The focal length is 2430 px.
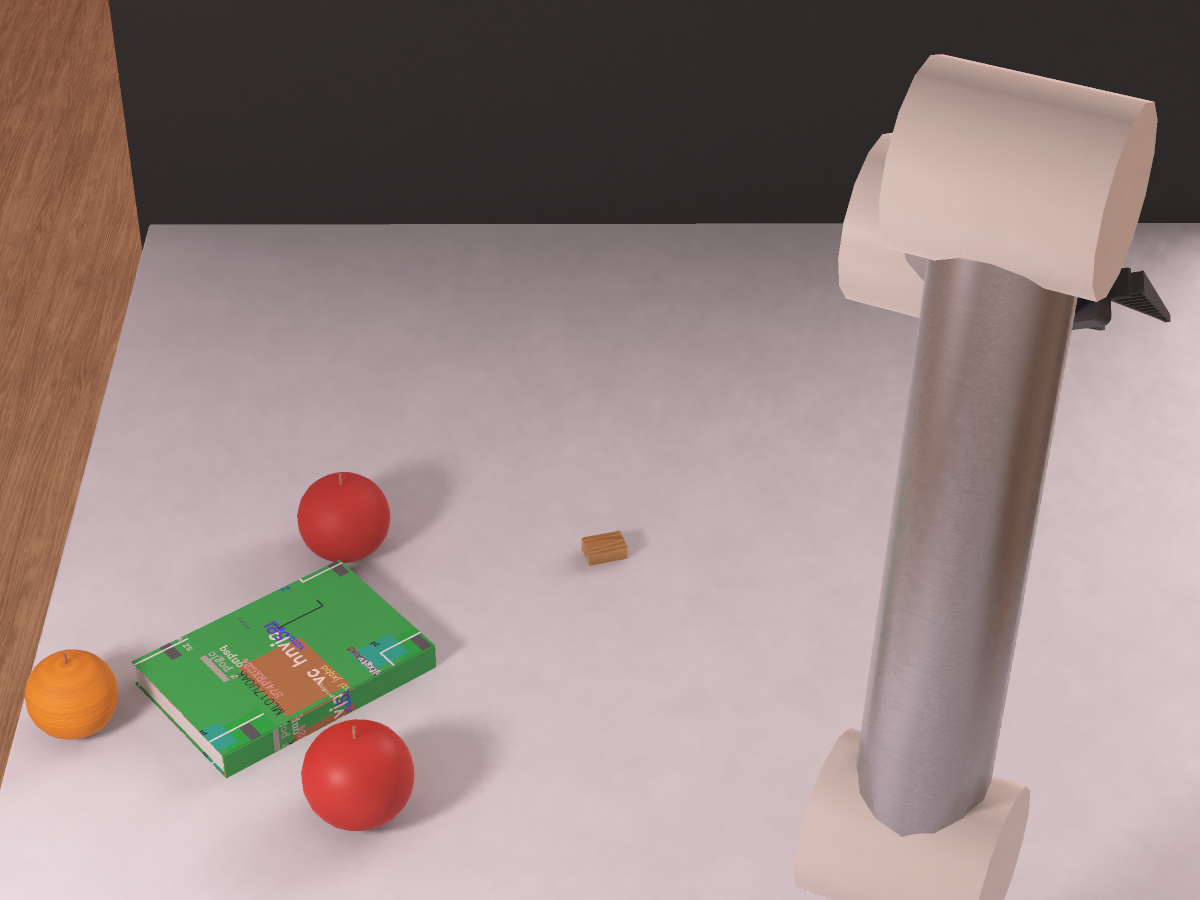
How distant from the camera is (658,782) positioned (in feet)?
6.003

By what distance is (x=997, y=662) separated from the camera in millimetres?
1432

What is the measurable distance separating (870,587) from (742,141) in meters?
0.574

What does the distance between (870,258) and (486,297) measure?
89.2 centimetres

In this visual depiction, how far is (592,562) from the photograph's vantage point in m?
2.026

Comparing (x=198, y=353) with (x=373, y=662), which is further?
(x=198, y=353)

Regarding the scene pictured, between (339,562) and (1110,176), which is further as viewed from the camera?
(339,562)

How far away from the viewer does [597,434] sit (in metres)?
2.172

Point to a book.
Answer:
[283, 667]

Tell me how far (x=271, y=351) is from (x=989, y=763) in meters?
1.003

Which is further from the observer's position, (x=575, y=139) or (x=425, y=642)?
(x=575, y=139)

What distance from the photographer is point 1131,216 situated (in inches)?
51.63

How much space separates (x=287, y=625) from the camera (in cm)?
193.4

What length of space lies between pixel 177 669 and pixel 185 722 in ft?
0.165

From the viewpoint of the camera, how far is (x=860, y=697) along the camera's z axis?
190.3cm

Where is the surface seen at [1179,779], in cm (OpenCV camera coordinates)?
(43.8, 24.9, 183.3)

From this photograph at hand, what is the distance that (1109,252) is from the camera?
1.281 meters

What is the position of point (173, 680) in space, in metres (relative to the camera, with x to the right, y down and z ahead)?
(-0.331, 0.179, 1.883)
